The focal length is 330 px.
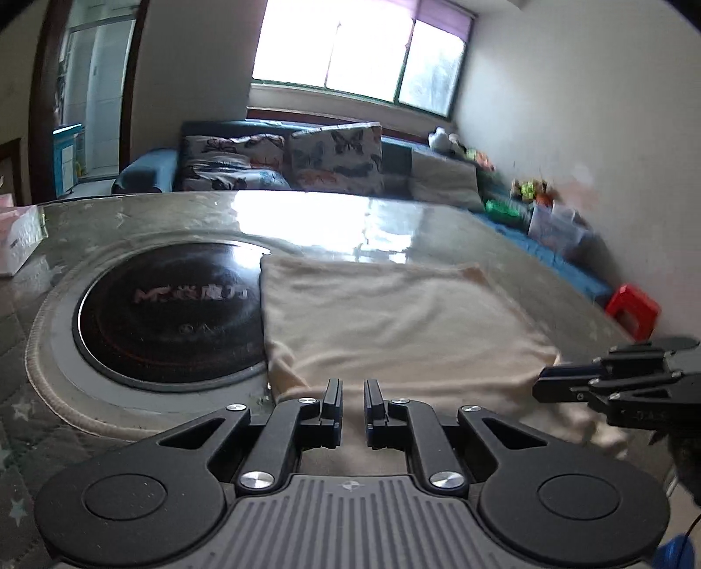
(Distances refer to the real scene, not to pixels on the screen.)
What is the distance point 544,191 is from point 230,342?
250.9 cm

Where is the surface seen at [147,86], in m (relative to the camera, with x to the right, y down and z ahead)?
(-1.269, -1.385, 1.372)

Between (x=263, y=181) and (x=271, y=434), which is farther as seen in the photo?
(x=263, y=181)

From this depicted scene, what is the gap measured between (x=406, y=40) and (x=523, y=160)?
1597 mm

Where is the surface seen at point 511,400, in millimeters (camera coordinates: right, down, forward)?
(123, 71, 222)

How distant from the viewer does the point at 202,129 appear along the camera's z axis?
5.298 feet

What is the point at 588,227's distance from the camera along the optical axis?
5.839ft

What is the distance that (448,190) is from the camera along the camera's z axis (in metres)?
2.234

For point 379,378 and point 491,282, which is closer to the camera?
point 379,378

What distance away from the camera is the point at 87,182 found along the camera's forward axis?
2.523 metres

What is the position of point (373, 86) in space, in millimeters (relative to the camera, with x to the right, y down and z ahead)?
(202, -2069, 2515)

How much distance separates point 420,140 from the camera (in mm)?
2503

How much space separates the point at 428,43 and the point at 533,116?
129.6cm

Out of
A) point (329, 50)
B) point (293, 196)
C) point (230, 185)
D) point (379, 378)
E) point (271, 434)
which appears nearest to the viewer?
point (271, 434)

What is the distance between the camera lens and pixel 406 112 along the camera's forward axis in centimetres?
265.3

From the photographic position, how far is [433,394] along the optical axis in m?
0.218

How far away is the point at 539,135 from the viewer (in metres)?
2.025

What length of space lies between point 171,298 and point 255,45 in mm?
2077

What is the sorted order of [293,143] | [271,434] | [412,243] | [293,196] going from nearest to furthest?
[271,434], [412,243], [293,196], [293,143]

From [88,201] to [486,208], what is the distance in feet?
7.616

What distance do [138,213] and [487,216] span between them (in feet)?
7.341

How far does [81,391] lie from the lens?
16.9cm

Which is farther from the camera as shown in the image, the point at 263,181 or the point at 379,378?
the point at 263,181
